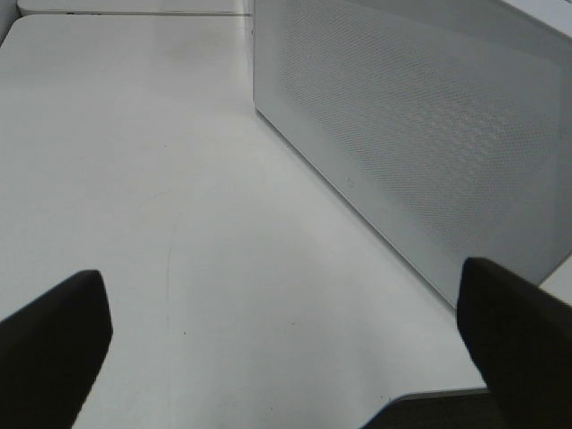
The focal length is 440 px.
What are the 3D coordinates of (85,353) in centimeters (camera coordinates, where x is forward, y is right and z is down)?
(10.9, -4.8, 3.3)

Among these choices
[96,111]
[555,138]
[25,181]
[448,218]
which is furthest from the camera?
[96,111]

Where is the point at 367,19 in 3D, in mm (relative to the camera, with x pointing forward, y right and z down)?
(318, 59, -142)

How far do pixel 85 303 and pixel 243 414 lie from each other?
9.95 inches

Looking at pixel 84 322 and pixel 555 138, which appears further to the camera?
pixel 555 138

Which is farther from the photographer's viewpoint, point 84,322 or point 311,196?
point 311,196

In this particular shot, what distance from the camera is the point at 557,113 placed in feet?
0.757

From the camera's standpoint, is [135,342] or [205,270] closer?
[135,342]

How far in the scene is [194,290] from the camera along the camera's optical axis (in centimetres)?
38.9

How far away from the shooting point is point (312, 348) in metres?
0.362

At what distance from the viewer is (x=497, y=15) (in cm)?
23.5

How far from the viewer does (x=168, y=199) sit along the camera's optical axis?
0.452 meters

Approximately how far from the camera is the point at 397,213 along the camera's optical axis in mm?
392

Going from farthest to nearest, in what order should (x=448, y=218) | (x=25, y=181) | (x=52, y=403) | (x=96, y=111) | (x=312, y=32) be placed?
(x=96, y=111) → (x=25, y=181) → (x=312, y=32) → (x=448, y=218) → (x=52, y=403)

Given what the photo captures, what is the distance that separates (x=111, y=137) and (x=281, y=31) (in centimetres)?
22.8

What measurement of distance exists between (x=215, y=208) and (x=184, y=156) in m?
0.083

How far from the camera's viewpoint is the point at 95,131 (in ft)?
1.672

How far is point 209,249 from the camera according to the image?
1.364 ft

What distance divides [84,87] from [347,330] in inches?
17.43

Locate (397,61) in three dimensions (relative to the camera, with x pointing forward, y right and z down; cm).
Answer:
(31.1, 7.9, -10.8)

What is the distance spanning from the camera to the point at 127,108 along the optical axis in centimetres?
53.9

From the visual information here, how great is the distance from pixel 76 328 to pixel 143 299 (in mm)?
290

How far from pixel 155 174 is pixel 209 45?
0.873 feet
